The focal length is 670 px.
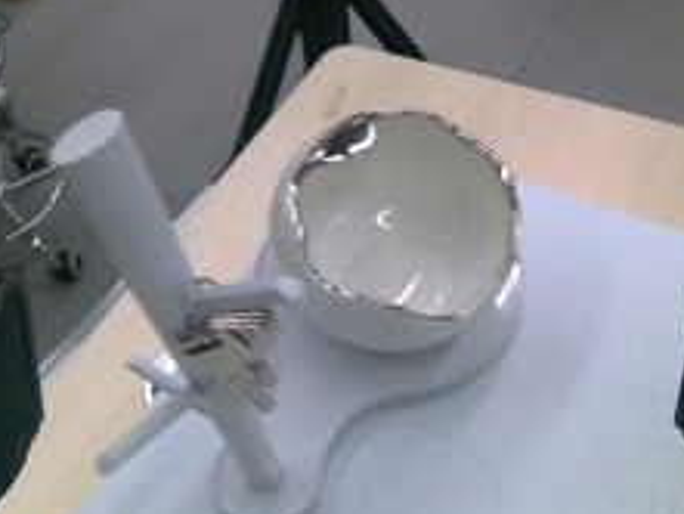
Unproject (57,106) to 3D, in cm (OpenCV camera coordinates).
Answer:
(-70.4, -37.1, 160.8)

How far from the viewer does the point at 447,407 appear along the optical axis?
38.3 cm

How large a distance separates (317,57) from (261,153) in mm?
926

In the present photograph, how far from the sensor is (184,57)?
5.524 feet

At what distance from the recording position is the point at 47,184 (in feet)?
4.49

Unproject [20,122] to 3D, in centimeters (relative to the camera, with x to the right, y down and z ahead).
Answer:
(-78.8, -32.9, 158.5)

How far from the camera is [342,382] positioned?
1.253 feet

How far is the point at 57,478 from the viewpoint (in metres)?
0.39

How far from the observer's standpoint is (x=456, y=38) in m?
1.61

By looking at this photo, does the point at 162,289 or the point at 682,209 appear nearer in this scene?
the point at 162,289

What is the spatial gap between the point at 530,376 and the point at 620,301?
0.251 ft

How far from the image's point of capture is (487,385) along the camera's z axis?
1.277 ft

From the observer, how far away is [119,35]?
1765 mm

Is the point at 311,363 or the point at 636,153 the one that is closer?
the point at 311,363

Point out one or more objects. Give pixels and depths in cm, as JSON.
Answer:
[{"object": "white peg stand", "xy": [134, 224], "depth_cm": 17.5}]

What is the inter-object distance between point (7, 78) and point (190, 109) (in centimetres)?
55.1

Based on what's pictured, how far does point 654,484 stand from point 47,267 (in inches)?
47.22

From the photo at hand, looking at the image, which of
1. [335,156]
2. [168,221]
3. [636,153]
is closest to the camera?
[168,221]
